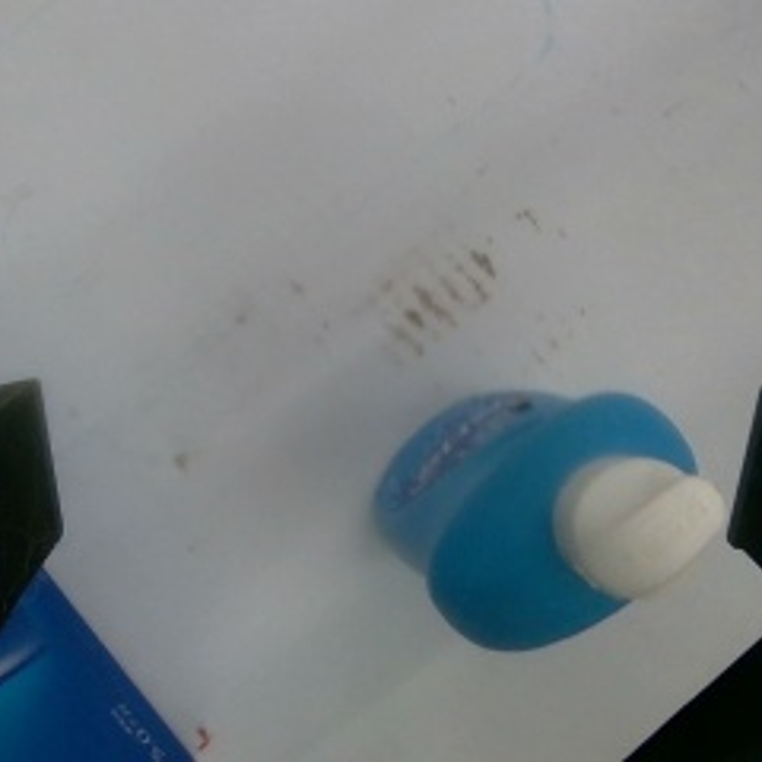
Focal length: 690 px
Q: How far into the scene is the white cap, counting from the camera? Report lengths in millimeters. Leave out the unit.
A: 152
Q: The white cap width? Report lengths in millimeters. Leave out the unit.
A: 32
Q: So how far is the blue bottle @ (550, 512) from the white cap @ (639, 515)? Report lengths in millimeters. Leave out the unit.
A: 24
